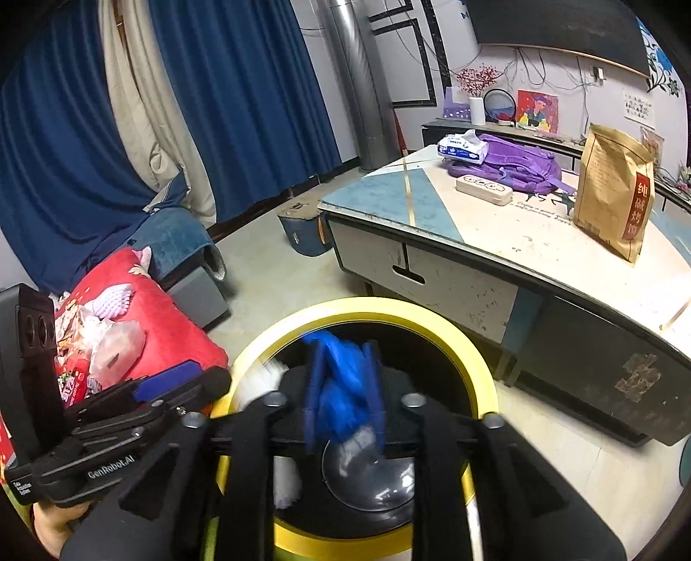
depth of pixel x=180, y=263: 90.2 cm
depth reading for pixel x=439, y=120: 154.0 cm
pixel x=136, y=377 range from camera: 19.5 cm
pixel x=499, y=232 distance from viewpoint: 47.5 cm
pixel x=163, y=223 vs pixel x=238, y=70 closest: Pixel x=163, y=223
pixel x=260, y=203 distance to camera: 202.8 cm
